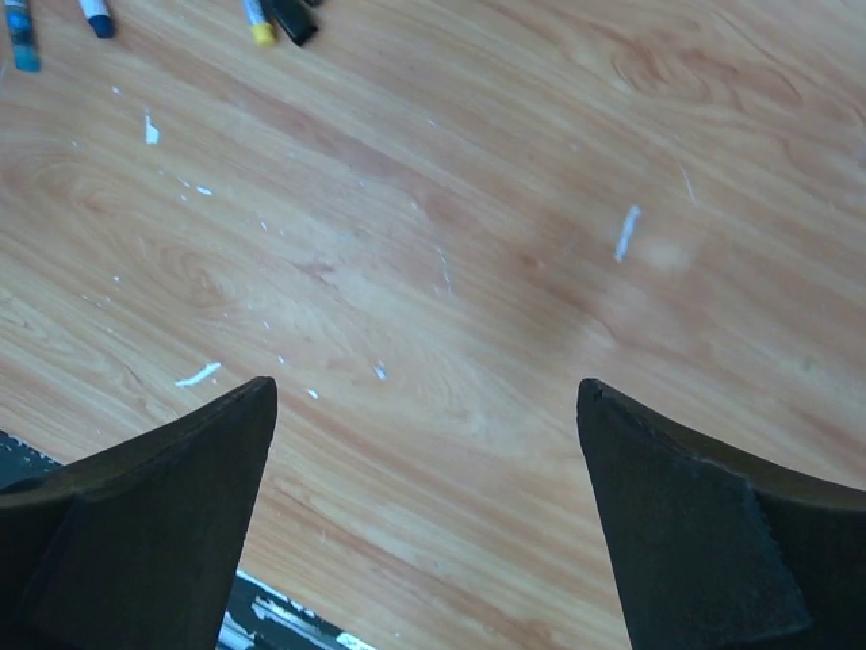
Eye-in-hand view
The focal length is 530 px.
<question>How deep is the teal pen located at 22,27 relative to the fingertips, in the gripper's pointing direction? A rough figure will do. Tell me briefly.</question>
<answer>0.21 m ahead.</answer>
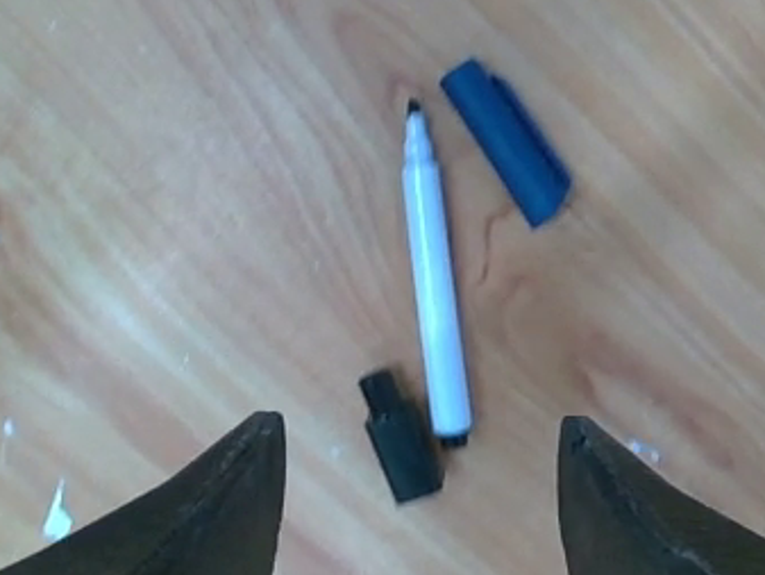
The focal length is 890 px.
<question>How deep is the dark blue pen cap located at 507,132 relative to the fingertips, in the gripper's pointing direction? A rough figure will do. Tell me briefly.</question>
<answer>0.09 m ahead.</answer>
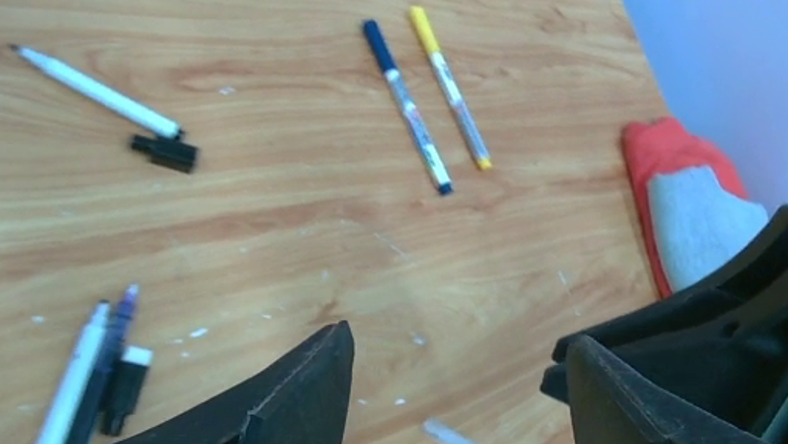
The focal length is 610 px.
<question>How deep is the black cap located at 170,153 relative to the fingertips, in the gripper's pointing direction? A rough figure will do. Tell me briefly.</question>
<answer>0.17 m ahead.</answer>
